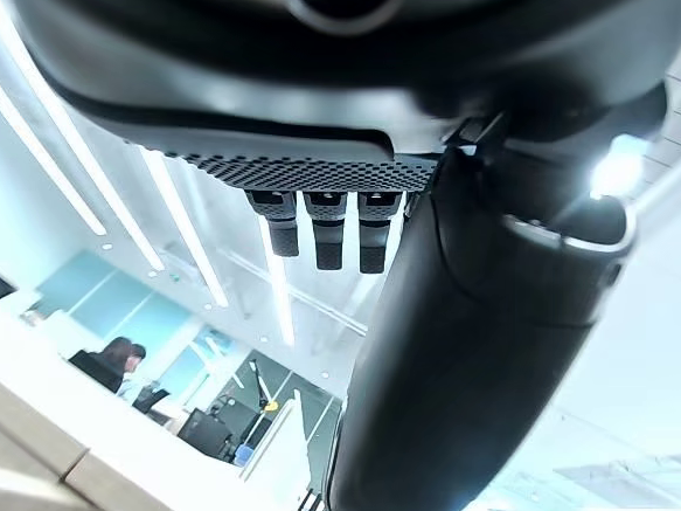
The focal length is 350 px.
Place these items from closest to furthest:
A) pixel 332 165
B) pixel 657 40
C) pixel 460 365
pixel 657 40 < pixel 460 365 < pixel 332 165

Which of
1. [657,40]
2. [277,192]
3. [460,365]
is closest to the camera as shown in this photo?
[657,40]

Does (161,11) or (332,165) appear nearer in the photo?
(161,11)

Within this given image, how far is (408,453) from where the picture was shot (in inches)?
2.85

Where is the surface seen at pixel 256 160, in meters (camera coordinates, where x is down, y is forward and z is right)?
(-0.021, 0.078, -0.018)

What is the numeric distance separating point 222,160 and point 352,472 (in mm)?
79

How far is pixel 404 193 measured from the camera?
0.405ft

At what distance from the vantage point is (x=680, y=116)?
1355 mm

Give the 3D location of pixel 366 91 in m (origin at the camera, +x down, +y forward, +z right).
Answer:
(-0.023, 0.049, 0.004)

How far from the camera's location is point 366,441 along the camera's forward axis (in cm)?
7.9

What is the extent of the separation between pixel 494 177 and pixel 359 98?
0.023 m

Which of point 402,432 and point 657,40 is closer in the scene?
point 657,40

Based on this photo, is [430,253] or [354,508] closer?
[430,253]

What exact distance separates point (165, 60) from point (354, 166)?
0.141 feet

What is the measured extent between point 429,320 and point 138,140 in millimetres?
62

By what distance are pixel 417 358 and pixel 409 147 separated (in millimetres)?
38

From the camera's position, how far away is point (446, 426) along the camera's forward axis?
67mm

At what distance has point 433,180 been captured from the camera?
0.202 ft

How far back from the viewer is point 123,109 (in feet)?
0.197

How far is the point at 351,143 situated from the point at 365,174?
0.095ft

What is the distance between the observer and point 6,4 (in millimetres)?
48

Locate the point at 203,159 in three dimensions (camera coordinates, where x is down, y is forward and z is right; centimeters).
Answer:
(-2.0, 7.8, -2.9)

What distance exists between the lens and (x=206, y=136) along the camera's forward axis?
6.4cm
